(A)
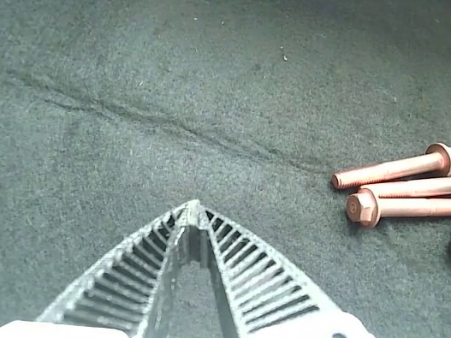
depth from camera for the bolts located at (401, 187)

8.0 inches

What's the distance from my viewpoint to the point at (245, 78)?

8.6 inches

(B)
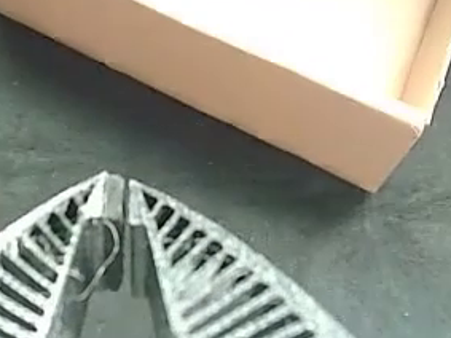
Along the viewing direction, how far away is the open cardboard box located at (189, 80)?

9.8 inches

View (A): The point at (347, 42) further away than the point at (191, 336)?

yes

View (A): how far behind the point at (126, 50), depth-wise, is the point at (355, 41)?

1.6 inches

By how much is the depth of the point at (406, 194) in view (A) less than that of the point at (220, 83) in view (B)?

1.5 inches

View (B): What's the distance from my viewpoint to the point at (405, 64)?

11.3 inches

